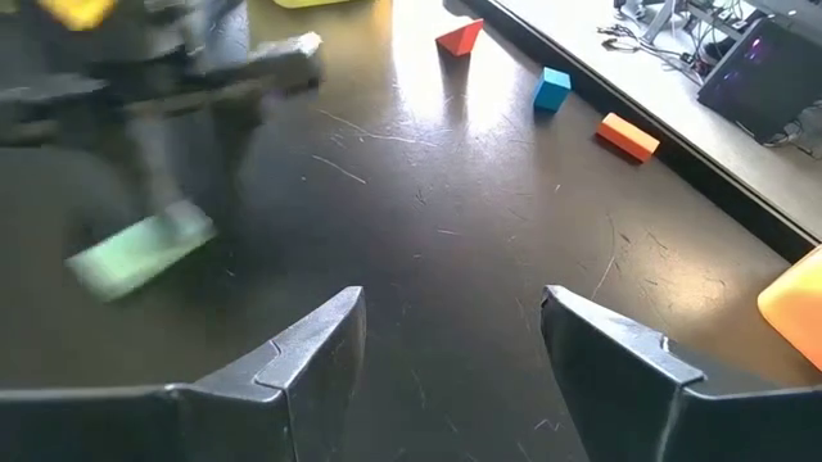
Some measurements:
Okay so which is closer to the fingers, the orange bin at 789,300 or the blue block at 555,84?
The orange bin

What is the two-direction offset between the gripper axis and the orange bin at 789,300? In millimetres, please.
Right: 274 millimeters, then down: 105 millimeters

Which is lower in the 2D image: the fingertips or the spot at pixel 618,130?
The fingertips

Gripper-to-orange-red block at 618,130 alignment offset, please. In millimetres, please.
Right: 202 millimeters, then up: 3 millimeters

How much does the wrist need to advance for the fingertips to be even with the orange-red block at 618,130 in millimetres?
357 millimeters

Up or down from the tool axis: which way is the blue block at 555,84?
Up

